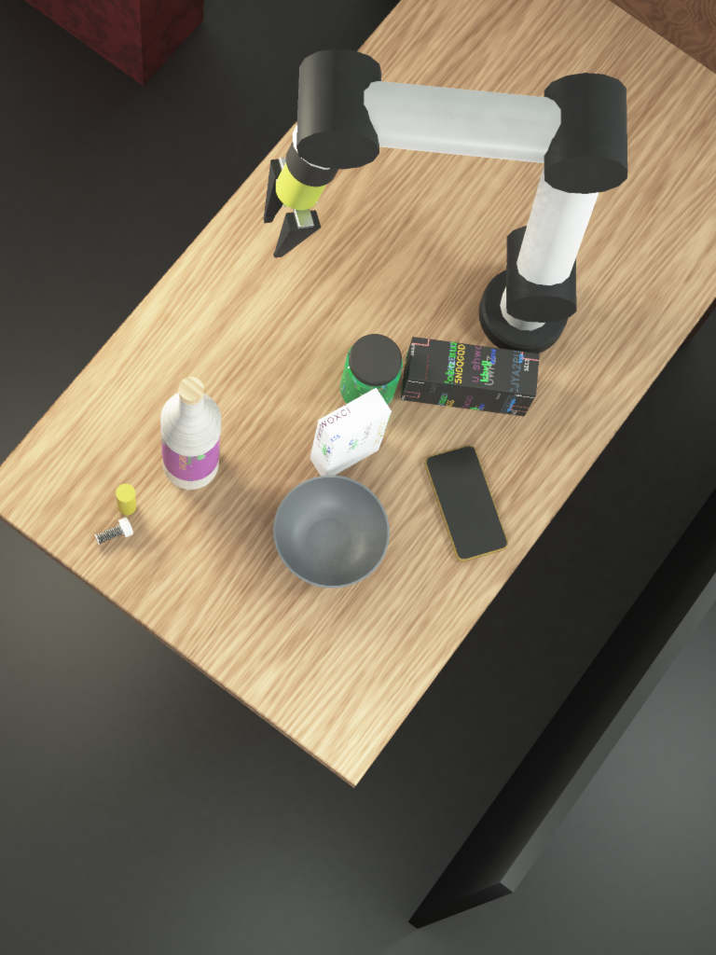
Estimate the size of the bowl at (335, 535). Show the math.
Real size: about 15.4 cm
Edges: (290, 490), (372, 572)
Size in pixels = sqrt((372 - 290)^2 + (572 - 490)^2) = 116 px
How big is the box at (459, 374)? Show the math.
Real size: about 17.9 cm
Edges: (403, 367), (536, 385)
Size in pixels = sqrt((536 - 403)^2 + (385 - 367)^2) = 134 px
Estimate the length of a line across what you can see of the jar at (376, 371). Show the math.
Real size: about 7.3 cm
Edges: (345, 364), (399, 377)
Size in pixels = sqrt((399 - 345)^2 + (377 - 364)^2) = 56 px
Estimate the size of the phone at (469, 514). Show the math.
Real size: about 15.2 cm
Edges: (448, 451), (484, 555)
Size in pixels = sqrt((484 - 448)^2 + (555 - 451)^2) = 110 px
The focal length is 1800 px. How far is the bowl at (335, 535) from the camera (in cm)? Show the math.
Depth = focal length * real size / size in pixels = 1800 * 15.4 / 116 = 239.0 cm
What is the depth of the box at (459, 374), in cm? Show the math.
Depth = focal length * real size / size in pixels = 1800 * 17.9 / 134 = 240.4 cm
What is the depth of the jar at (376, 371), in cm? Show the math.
Depth = focal length * real size / size in pixels = 1800 * 7.3 / 56 = 234.6 cm
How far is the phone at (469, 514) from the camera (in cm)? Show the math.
Depth = focal length * real size / size in pixels = 1800 * 15.2 / 110 = 248.7 cm
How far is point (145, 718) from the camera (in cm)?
313.1
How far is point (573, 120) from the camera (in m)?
1.978
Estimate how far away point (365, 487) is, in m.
2.392
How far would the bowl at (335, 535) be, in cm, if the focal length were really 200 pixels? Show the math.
Depth = focal length * real size / size in pixels = 200 * 15.4 / 116 = 26.6 cm
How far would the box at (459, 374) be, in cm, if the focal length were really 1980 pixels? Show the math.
Depth = focal length * real size / size in pixels = 1980 * 17.9 / 134 = 264.5 cm
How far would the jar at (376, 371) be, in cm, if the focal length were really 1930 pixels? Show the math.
Depth = focal length * real size / size in pixels = 1930 * 7.3 / 56 = 251.6 cm
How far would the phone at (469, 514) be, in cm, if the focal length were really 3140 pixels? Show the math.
Depth = focal length * real size / size in pixels = 3140 * 15.2 / 110 = 433.9 cm
